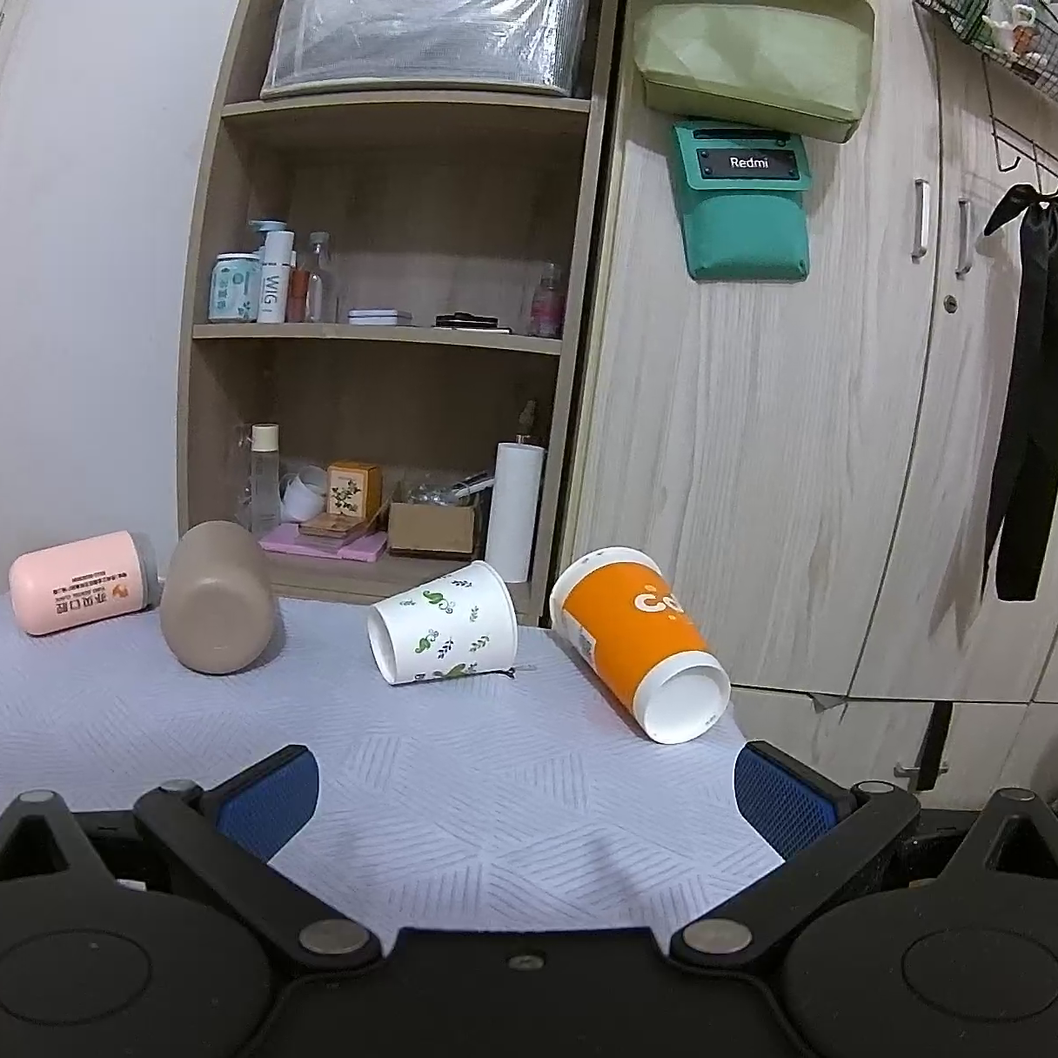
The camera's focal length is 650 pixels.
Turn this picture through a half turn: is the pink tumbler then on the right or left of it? right
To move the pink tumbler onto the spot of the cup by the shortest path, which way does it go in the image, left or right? right
